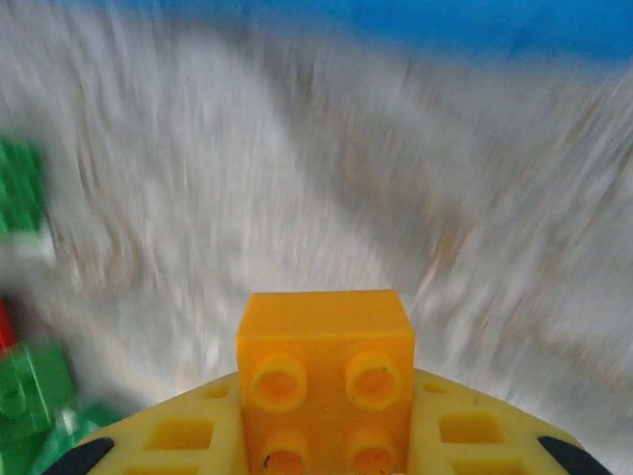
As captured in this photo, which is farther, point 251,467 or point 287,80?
point 287,80

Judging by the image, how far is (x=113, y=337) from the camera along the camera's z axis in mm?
196

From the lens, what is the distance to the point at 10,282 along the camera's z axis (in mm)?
200

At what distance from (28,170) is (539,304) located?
247mm

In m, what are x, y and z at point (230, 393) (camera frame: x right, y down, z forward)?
(-0.017, 0.031, 0.080)

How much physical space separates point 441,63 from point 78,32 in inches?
7.13

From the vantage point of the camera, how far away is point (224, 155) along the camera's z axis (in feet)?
0.646

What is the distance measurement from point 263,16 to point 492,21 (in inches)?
4.32

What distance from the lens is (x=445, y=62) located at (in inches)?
7.62

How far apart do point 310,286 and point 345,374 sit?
12.0 cm

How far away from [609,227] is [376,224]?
0.109m

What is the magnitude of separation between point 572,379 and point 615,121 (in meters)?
0.122

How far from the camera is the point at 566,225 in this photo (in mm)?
187

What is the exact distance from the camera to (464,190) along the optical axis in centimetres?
19.0

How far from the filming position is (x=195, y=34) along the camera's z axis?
0.200m

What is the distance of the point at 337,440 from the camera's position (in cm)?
7.6

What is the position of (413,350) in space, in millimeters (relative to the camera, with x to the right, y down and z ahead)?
(17, 20, 72)

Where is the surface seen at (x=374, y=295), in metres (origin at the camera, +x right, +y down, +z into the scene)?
(0.013, 0.013, 0.088)

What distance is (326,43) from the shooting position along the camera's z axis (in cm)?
19.7

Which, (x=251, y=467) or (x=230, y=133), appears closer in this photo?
(x=251, y=467)
